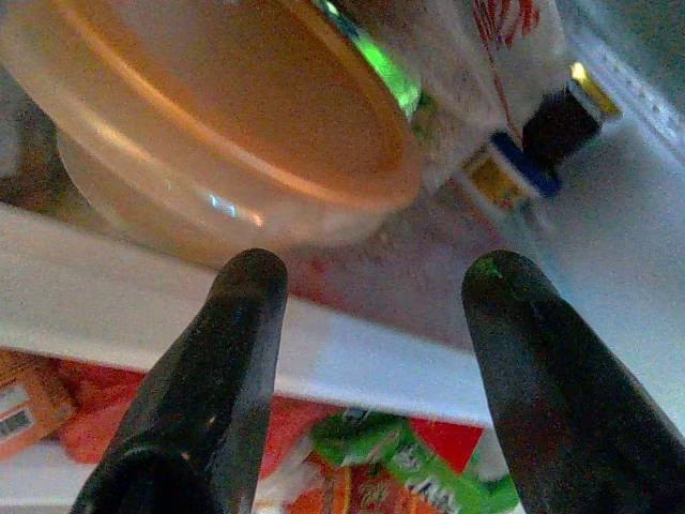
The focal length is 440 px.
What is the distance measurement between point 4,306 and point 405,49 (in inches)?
9.55

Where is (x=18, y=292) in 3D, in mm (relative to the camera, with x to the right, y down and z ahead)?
(-70, 8, 92)

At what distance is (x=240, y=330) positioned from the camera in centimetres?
7.0

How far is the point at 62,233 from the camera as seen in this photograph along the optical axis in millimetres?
103

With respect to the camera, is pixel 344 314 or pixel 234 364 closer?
pixel 234 364

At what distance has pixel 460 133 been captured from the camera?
32.3 cm

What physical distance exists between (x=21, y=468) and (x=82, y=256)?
7.99 inches

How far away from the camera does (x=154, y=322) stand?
10.7 cm

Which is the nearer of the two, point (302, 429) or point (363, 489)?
point (302, 429)

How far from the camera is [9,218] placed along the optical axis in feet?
0.317

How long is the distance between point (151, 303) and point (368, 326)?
3.16 inches

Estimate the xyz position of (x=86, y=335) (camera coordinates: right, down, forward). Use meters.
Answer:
(-0.058, 0.018, 0.097)

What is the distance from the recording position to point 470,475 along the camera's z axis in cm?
30.6

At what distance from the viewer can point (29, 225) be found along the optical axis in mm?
99

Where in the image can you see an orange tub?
(214,117)

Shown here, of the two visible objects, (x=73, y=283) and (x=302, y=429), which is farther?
(x=302, y=429)

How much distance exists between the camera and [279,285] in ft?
0.321
